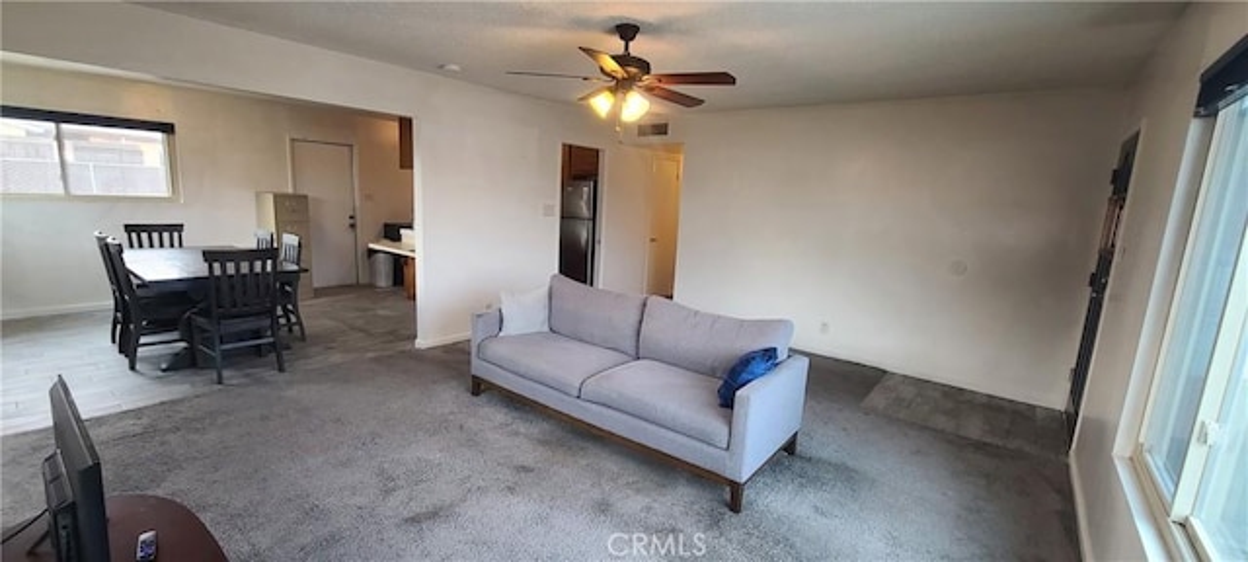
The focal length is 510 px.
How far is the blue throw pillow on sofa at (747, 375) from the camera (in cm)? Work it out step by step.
Edges: (718, 404), (778, 349)
Actual size ~ 40.6 cm
Size in the image = sqrt((778 - 718)**2 + (404 - 349)**2) = 81 px
Distance = focal length * actual size / size in the image = 510 * 40.6 / 81 = 255.6 cm
